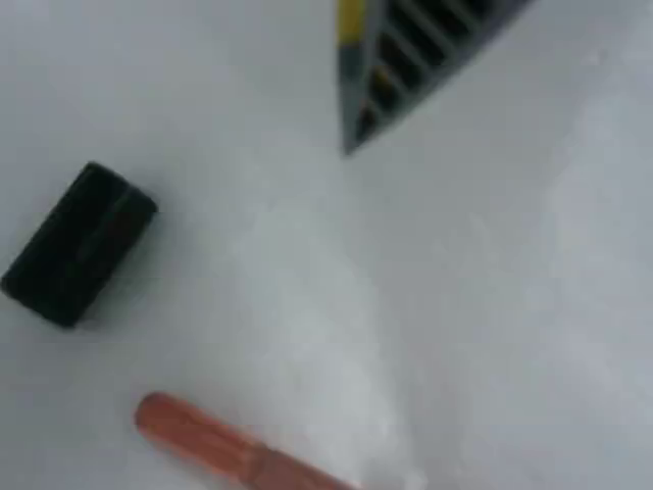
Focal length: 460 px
real distance the surface at (142,254) to the surface at (165,200)	2.5 cm
estimated depth of the surface at (165,200)	19.6 cm
the surface at (166,334) depth value	20.4 cm
camera-to-surface at (147,295) distance	20.0 cm
